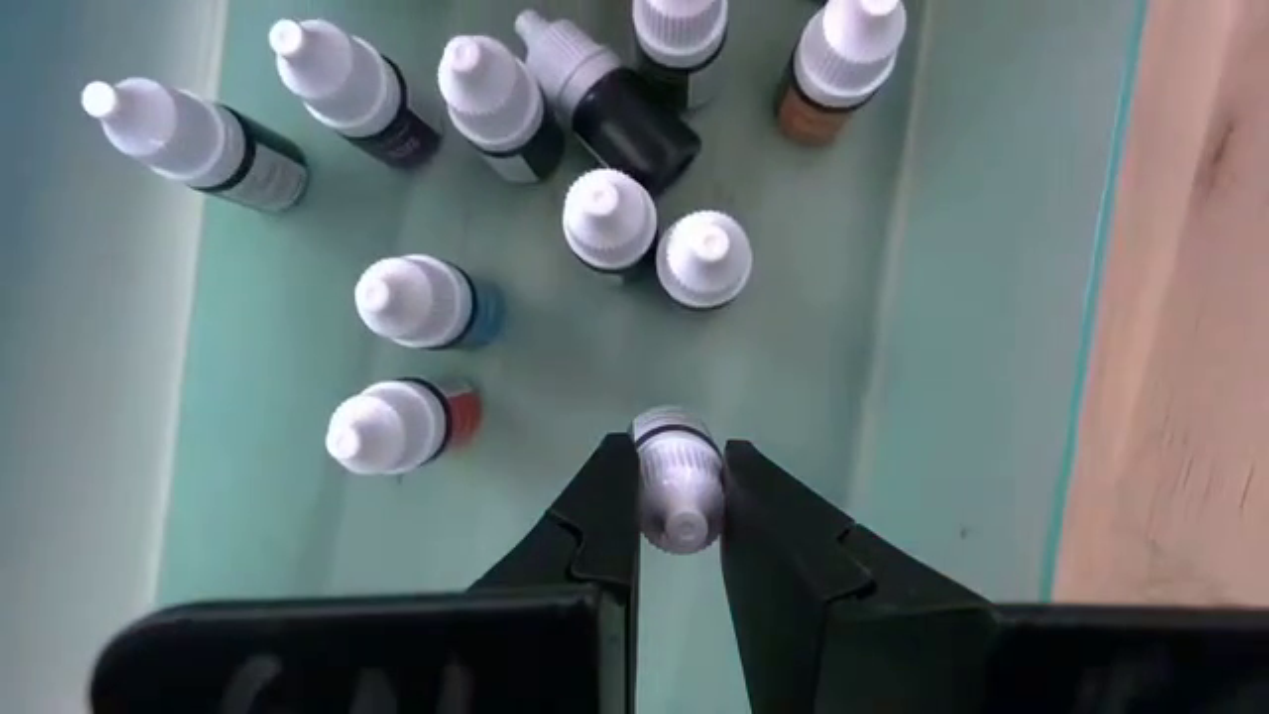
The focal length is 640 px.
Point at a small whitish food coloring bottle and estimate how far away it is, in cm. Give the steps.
Pixel: (433, 308)
Endpoints: (430, 256), (430, 348)
Size in pixels = 348 - 256 = 92 px
Physical size ~ 1.7 cm
Depth = focal length * physical size / size in pixels = 640 * 1.7 / 92 = 11.8 cm
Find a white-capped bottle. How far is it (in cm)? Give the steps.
Pixel: (490, 90)
Endpoints: (467, 136), (532, 78)
Size in pixels = sqrt((532 - 467)**2 + (136 - 78)**2) = 87 px
Physical size ~ 1.6 cm
Depth = focal length * physical size / size in pixels = 640 * 1.6 / 87 = 11.8 cm
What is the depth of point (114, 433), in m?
0.16
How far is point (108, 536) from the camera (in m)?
0.16
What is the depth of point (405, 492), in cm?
15.6
